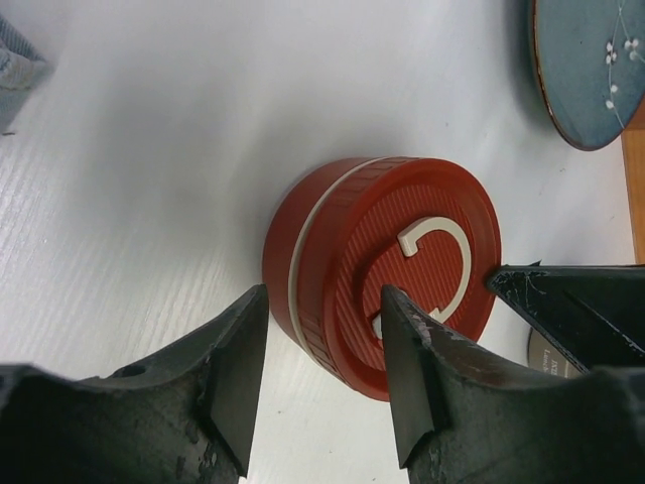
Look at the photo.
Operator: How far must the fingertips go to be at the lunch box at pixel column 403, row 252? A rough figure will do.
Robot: 2 inches
